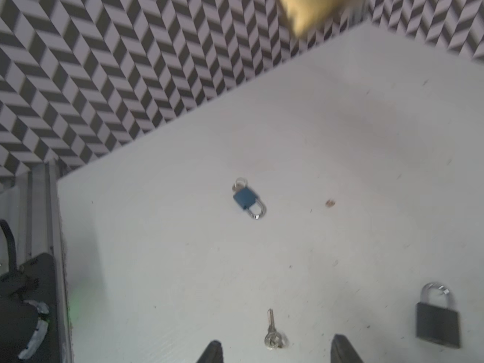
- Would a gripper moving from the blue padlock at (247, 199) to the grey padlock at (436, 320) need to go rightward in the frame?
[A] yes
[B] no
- [A] yes
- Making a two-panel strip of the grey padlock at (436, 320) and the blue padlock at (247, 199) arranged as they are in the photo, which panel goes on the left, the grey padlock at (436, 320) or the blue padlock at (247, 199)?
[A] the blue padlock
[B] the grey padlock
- [A] the blue padlock
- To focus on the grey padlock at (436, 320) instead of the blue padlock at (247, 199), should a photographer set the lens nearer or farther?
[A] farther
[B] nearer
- [B] nearer
